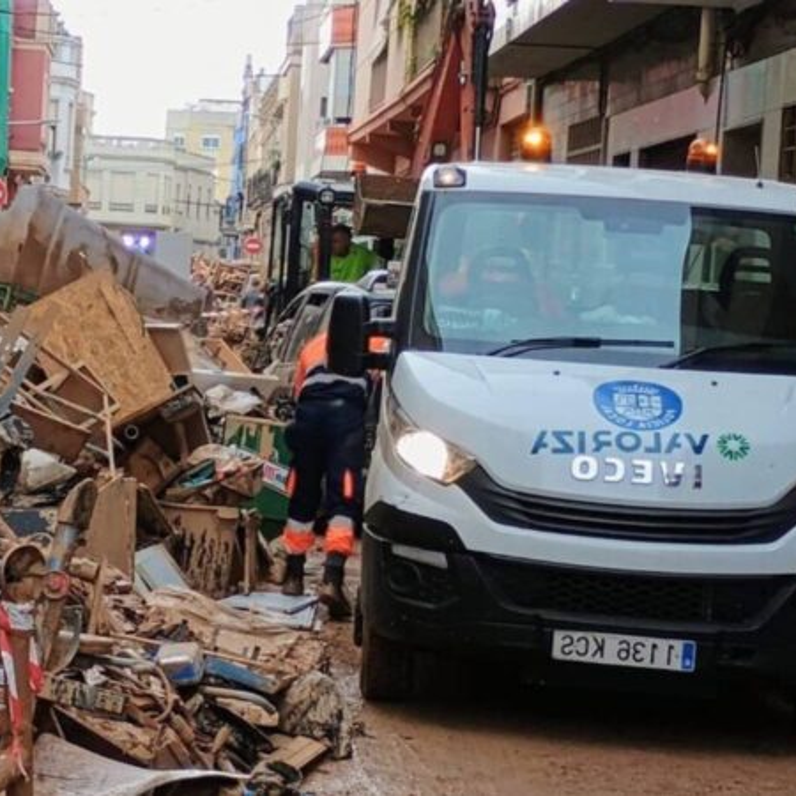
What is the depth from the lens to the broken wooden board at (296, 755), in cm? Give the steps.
Edges: (265, 763), (328, 747)
Real size across the line of sight ≈ 24.1 cm
Apparent size = √((328 − 265)² + (763 − 747)²) = 65 px
Focal length ≈ 1740 px
Distance = focal length × real size ÷ apparent size = 1740 × 24.1 ÷ 65 = 645.1 cm
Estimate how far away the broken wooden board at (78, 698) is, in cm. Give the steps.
Edges: (43, 687), (124, 705)
Real size across the line of sight ≈ 28.6 cm
Apparent size = √((124 − 43)² + (705 − 687)²) = 83 px
Distance = focal length × real size ÷ apparent size = 1740 × 28.6 ÷ 83 = 599.6 cm
